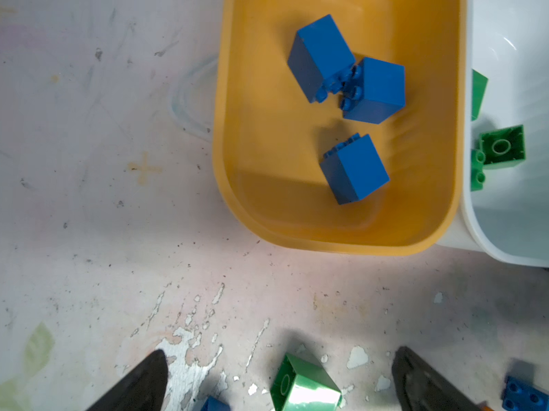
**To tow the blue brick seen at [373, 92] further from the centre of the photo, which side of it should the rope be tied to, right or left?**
right

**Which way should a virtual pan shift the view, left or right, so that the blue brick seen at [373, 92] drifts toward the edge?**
left

